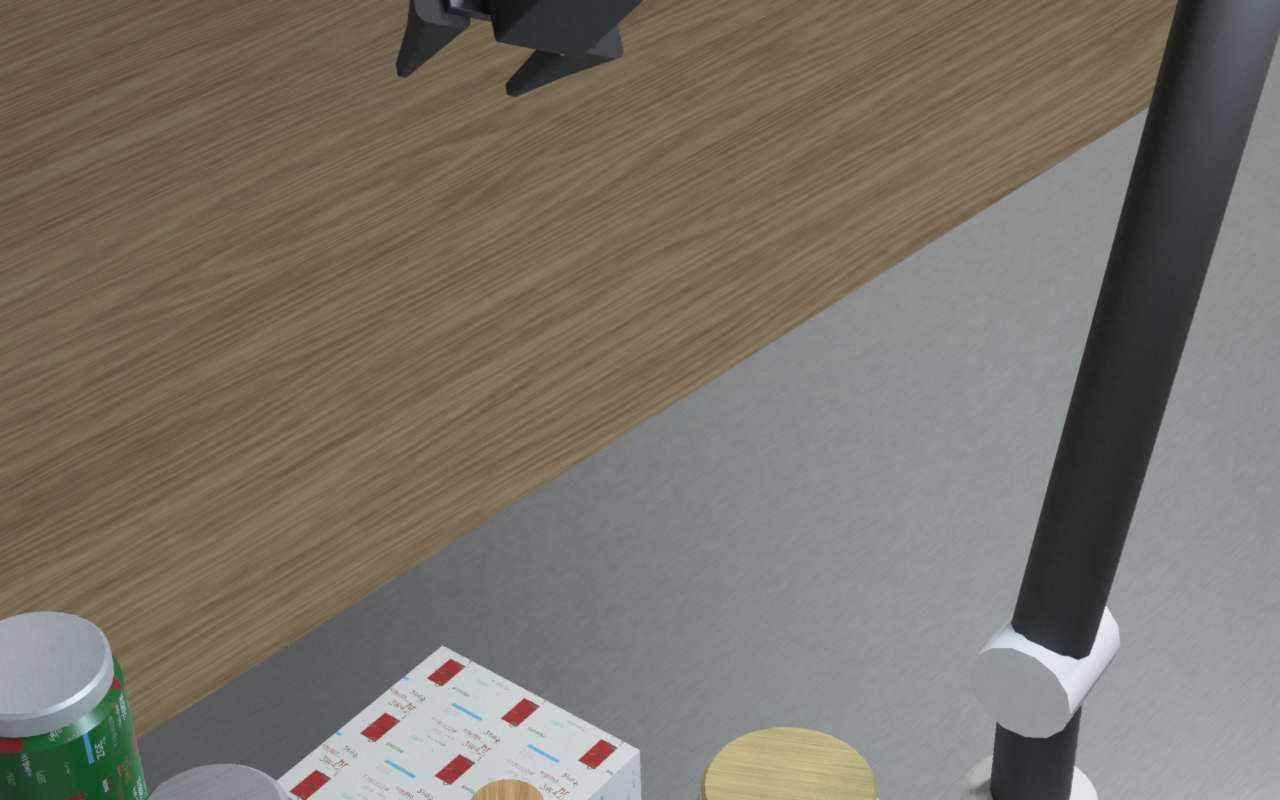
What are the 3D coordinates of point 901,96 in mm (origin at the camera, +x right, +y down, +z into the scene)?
(419, -487, 3622)

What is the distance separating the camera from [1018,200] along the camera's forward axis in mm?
1705

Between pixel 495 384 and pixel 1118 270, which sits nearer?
pixel 1118 270

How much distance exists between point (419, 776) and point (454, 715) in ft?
0.15

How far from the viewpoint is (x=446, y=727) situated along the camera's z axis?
1.19 meters

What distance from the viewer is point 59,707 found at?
3.481 ft

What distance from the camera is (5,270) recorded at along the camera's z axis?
3.25 m

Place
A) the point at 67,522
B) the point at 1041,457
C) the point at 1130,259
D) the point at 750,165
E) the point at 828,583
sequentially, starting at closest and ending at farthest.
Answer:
the point at 1130,259
the point at 828,583
the point at 1041,457
the point at 67,522
the point at 750,165

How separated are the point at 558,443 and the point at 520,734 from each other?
1709mm

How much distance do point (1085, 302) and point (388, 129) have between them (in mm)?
2131

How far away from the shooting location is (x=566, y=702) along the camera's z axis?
127.1 cm

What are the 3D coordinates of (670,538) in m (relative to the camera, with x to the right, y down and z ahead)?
(0.019, 0.085, 1.387)

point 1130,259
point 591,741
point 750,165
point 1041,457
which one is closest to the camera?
point 1130,259

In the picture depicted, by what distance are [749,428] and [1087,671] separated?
434 millimetres

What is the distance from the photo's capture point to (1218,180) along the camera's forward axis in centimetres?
90.3

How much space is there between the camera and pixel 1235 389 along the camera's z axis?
4.928ft

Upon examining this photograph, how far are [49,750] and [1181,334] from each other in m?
0.56

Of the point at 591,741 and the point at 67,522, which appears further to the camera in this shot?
the point at 67,522

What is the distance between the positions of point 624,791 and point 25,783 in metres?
0.30

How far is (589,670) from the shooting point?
129.2 centimetres

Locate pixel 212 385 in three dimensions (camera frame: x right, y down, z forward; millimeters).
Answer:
(-569, -19, 3006)

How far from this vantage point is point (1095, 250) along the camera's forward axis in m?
1.65
